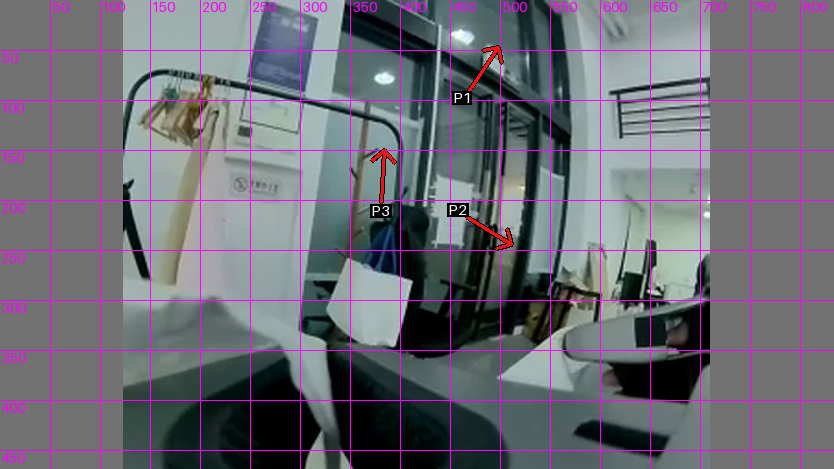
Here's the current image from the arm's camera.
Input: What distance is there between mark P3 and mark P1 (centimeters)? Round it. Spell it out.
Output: Two hundred twenty-five centimetres
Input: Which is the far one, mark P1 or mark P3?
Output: Mark P1
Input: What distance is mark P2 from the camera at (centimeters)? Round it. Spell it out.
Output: Three hundred eighteen centimetres
